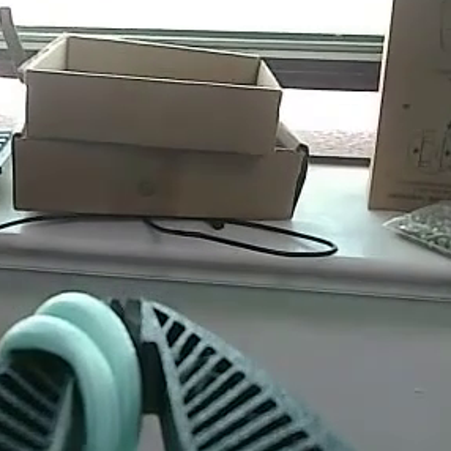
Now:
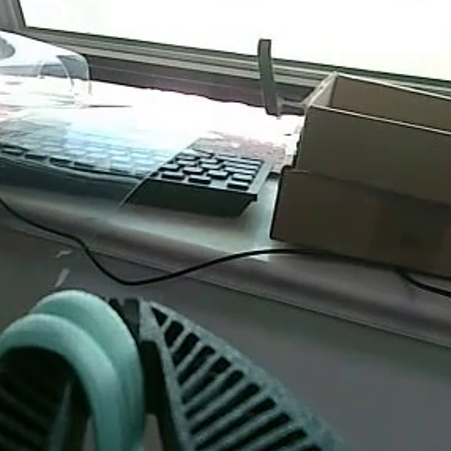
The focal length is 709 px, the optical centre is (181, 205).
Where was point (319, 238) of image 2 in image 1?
[64, 201]
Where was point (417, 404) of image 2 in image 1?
hidden
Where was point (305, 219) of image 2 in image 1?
[46, 185]
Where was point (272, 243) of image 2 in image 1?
[19, 214]
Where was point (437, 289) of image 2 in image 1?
[179, 229]
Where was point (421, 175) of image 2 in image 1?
[147, 125]
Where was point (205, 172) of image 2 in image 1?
out of view
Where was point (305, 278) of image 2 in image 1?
[55, 242]
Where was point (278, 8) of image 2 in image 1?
out of view
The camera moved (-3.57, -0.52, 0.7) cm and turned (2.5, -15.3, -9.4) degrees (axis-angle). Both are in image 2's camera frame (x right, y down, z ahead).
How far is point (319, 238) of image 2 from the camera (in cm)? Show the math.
In image 1: (64, 201)
Lens distortion: small
Without the rotation = (64, 201) rotated by (-2.5, 15.3, 9.4) degrees = (253, 228)
Parallax in x = 253 − 319 = -66 px
Pixels from centre = 253 − 181 = 72 px
Depth = (focal length × move right − pixels from centre × move ahead) ÷ parallax = (709 × (-3.57) − 72 × 0.7) ÷ (-66) = (-2531.13 − 50.4) ÷ (-66) = -2581.53 ÷ (-66) = 39.1 cm
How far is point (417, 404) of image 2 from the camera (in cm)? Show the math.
In image 1: hidden, so can't triangulate
Depth ≈ 39.4 cm
